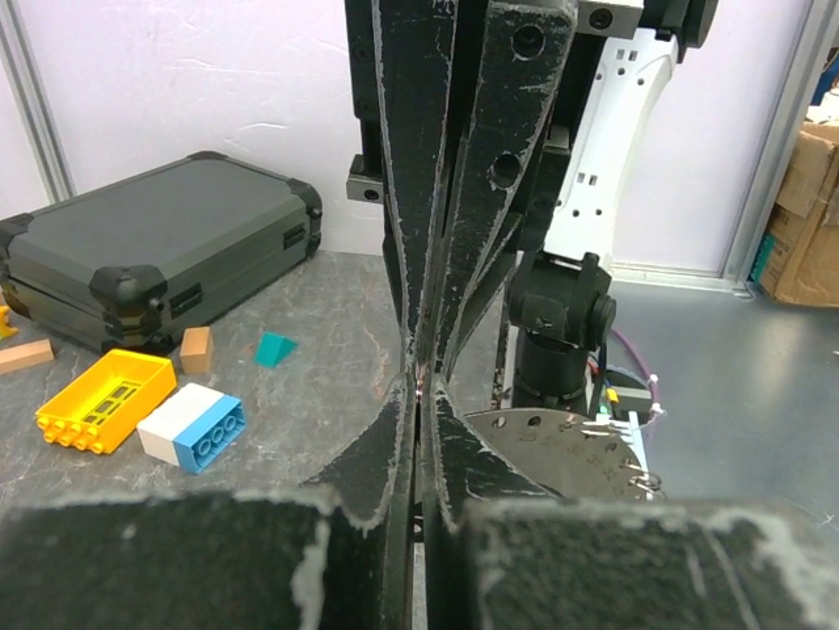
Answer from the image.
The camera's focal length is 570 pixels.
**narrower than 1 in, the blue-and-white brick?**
No.

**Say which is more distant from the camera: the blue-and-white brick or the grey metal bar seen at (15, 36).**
The grey metal bar.

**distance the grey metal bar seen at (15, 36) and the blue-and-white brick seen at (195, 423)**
Roughly 26.8 in.

